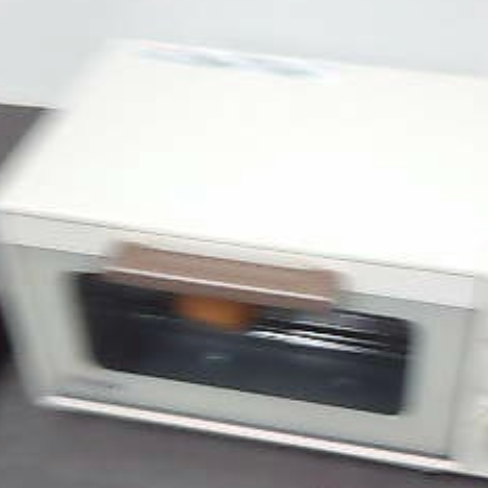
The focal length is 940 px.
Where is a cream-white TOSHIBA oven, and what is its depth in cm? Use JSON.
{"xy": [355, 259], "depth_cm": 51.6}
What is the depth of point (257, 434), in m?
0.646
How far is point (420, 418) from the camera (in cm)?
60.2
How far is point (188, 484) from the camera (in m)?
0.653
